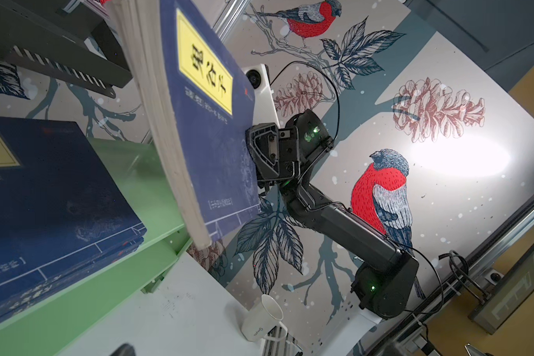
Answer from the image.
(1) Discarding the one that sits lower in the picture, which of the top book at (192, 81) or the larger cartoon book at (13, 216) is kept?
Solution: The top book
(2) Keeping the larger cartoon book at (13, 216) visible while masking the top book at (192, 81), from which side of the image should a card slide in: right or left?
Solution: Right
